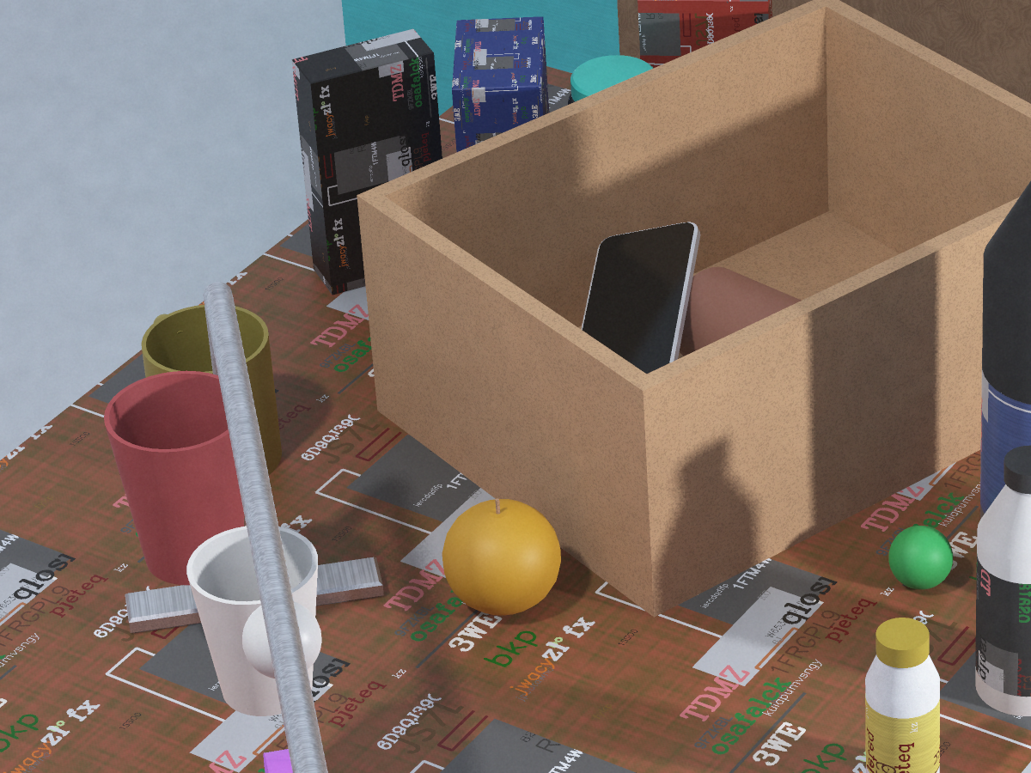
Prompt: What's the range from the camera to the box near 361,137? In m, please.
Response: Approximately 2.64 m

Prompt: What's the range from the camera to the cup near 174,465? In m, please.
Response: Approximately 2.23 m

Prompt: What's the range from the camera to the ball near 920,557? In m, please.
Response: Approximately 2.35 m

Prompt: What's the range from the camera to the bottle near 902,702? In m, please.
Response: Approximately 2.17 m

Prompt: What's the range from the camera to the spot at pixel 814,503? In m, please.
Response: Approximately 2.42 m

Prompt: What's the range from the camera to the spot at pixel 190,575? In m, please.
Response: Approximately 2.12 m

Prompt: What's the range from the camera to the spot at pixel 459,275? In m, please.
Response: Approximately 2.41 m

